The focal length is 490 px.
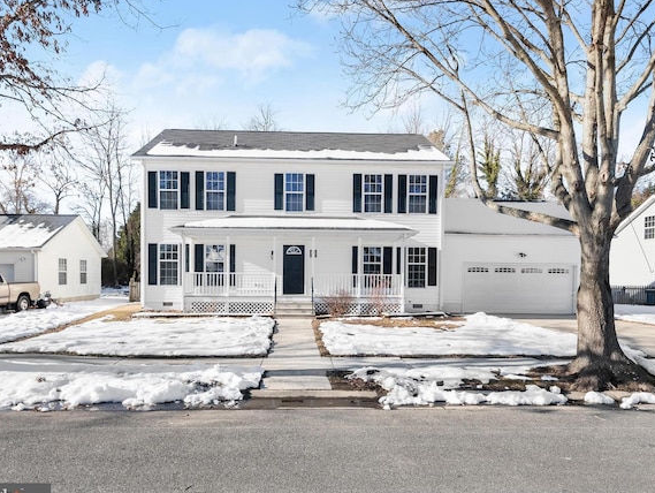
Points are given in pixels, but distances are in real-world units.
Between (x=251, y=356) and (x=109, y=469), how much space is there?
213 inches

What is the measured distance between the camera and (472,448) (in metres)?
5.13

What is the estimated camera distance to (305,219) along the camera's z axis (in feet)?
62.0

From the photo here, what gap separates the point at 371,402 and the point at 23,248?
20.2 m

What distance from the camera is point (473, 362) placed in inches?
375

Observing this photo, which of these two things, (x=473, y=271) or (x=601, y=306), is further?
(x=473, y=271)

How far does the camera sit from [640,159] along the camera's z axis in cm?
806

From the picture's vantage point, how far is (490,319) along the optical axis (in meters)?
16.4

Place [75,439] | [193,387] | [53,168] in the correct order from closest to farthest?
[75,439], [193,387], [53,168]

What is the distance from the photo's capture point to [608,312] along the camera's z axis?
8.16 m

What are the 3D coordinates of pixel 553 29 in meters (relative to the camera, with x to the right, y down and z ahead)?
(3.85, -3.71, 8.23)

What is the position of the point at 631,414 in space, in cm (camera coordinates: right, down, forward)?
(402, 222, 650)

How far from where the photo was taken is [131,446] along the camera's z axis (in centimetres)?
510

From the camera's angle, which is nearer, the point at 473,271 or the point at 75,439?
the point at 75,439

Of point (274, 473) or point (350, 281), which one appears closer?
point (274, 473)

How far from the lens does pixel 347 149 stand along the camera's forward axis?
66.4 ft

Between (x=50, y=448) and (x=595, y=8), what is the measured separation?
32.9ft

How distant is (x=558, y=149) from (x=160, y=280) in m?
14.8

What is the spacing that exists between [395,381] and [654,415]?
3453 millimetres

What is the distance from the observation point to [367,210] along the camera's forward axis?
19420mm

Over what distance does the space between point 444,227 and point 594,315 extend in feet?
40.7

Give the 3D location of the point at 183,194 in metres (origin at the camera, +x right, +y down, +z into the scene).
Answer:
(-5.58, -2.04, 18.88)

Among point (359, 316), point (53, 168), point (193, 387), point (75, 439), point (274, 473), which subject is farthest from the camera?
point (359, 316)
